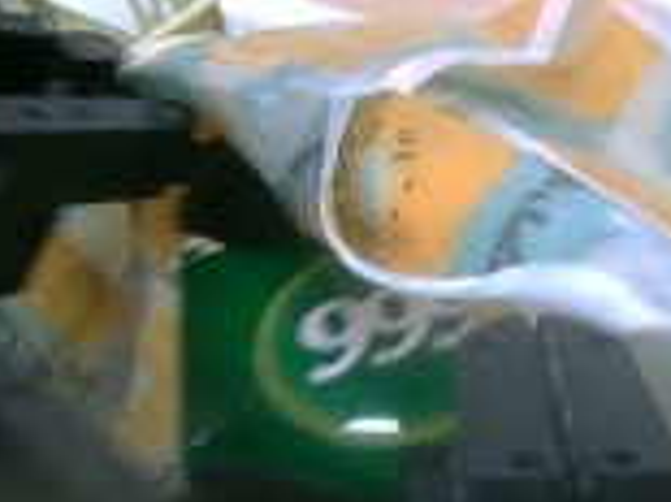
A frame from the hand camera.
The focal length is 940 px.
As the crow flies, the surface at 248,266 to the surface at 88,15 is twenty-two centimetres.
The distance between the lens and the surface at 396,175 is eighteen centimetres.
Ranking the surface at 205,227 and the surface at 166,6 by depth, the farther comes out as the surface at 166,6.
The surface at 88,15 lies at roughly thirty-eight centimetres from the camera.
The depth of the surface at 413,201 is seventeen centimetres.
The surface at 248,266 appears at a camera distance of nineteen centimetres.
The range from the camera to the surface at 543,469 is eight centimetres.
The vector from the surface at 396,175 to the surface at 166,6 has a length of seventeen centimetres.
